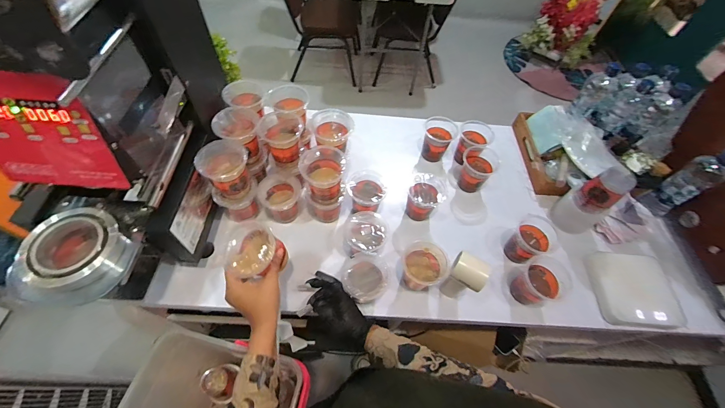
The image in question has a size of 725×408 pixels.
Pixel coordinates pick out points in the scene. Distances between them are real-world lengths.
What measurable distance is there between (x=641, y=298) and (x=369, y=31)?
2193mm

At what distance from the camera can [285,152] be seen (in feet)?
2.201

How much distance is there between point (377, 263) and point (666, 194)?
704 mm

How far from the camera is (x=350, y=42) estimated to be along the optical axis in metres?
2.268

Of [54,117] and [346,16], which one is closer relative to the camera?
[54,117]

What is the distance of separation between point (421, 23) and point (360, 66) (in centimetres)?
56.4

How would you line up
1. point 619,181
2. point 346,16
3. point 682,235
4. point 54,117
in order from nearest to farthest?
point 54,117 → point 619,181 → point 682,235 → point 346,16

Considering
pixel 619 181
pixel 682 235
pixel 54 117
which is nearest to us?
pixel 54 117

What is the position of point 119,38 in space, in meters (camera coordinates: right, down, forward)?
(-0.320, -0.218, 0.406)

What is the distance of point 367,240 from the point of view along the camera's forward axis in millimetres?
618

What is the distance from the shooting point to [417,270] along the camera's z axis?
596mm

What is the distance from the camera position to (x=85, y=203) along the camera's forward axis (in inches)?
21.39

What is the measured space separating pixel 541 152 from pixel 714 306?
1.608 feet

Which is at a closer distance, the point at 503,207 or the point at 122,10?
the point at 122,10

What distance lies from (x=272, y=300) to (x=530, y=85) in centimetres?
271.9

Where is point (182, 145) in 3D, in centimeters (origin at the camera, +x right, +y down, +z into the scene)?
(-32.8, -10.6, 56.3)

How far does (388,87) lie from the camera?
237.2 centimetres

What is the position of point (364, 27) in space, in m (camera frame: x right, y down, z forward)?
(0.015, -1.262, 2.202)

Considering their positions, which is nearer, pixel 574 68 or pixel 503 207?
pixel 503 207

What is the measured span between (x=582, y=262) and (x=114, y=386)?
1.228 metres

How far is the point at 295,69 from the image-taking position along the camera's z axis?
7.687 feet

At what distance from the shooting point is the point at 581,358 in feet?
4.546

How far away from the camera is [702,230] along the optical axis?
0.743 metres
